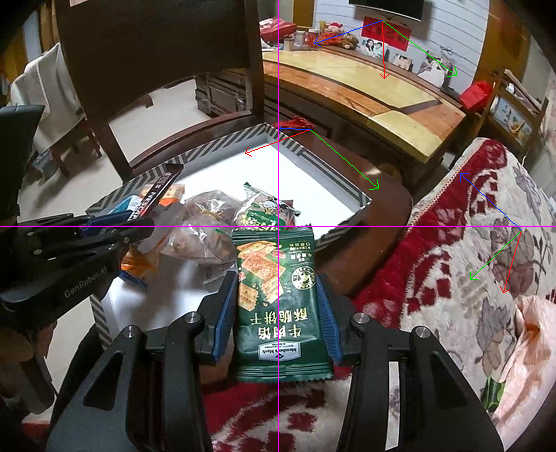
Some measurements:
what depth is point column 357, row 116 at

43.5 centimeters

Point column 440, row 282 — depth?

21.5 centimeters

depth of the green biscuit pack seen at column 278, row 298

10.8 centimeters

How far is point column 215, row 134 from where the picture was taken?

38.5 centimeters

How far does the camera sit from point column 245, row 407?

15.3 centimeters

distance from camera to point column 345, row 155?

33.6 centimeters

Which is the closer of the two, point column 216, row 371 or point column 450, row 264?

point column 216, row 371

